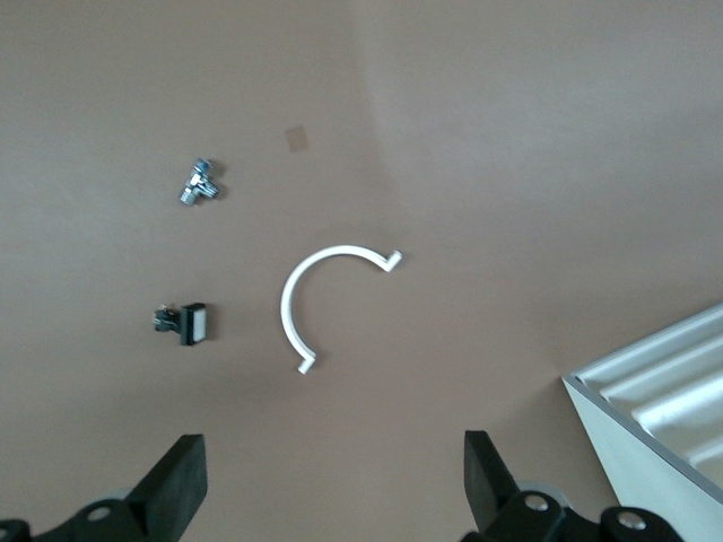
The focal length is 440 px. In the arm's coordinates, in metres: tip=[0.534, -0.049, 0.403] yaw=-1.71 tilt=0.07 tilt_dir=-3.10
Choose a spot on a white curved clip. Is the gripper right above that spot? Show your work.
White curved clip: at (388, 264)
Where the gripper would land: (353, 274)
Error right in the image: about 0.043 m
Error up in the image: about 0.014 m
Image right, in the arm's axes = (cos(yaw), sin(yaw)) = (cos(-1.71), sin(-1.71)) = (-0.139, -0.990)
Image up, in the arm's axes = (-sin(yaw), cos(yaw)) = (0.990, -0.139)
Move = error right * image right + error up * image up = 0.043 * (-0.139, -0.990) + 0.014 * (0.990, -0.139) = (0.008, -0.045) m
Target = tip + move = (0.534, -0.049) + (0.008, -0.045) = (0.542, -0.094) m
Distance to move = sqrt(0.008^2 + (-0.045)^2) = 0.046 m
Lined up (within 0.02 m)? 0.046 >= 0.02, so no
